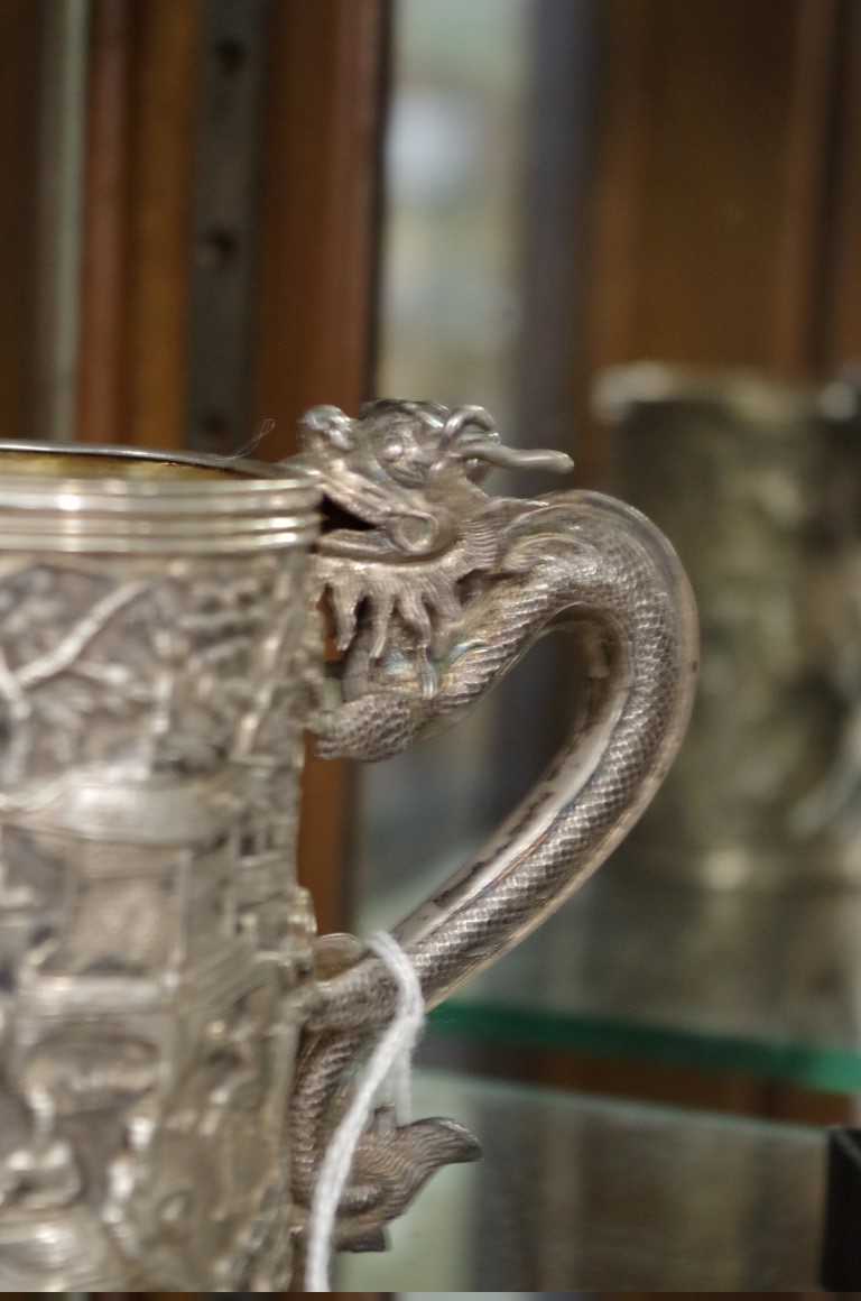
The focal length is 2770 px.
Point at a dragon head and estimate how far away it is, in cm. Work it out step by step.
Pixel: (404, 513)
Endpoints: (372, 658), (429, 404)
Apparent span = √((429 − 372)² + (658 − 404)²) = 260 px
Real span ≈ 2.8 cm
Depth = focal length × real span ÷ apparent span = 2770 × 2.8 ÷ 260 = 29.8 cm
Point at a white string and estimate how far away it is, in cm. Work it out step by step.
Pixel: (363, 1104)
Endpoints: (306, 1291), (413, 966)
Apparent span = √((413 − 306)² + (1291 − 966)²) = 342 px
Real span ≈ 3.7 cm
Depth = focal length × real span ÷ apparent span = 2770 × 3.7 ÷ 342 = 30.0 cm
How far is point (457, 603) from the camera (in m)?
0.302
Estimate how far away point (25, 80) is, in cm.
39.9
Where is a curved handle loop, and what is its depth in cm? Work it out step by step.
Pixel: (594, 757)
Endpoints: (368, 1023), (618, 504)
Apparent span = √((618 − 368)² + (1023 − 504)²) = 576 px
Real span ≈ 6.3 cm
Depth = focal length × real span ÷ apparent span = 2770 × 6.3 ÷ 576 = 30.3 cm
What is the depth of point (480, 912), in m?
0.304
